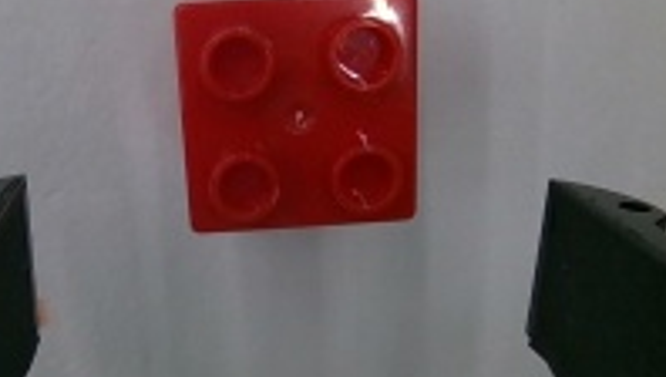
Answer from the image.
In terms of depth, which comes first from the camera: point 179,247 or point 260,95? Point 260,95
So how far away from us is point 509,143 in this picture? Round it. 15 cm
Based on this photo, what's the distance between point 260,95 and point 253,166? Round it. 1 cm
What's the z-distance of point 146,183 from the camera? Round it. 14 cm
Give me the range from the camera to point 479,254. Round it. 15 cm
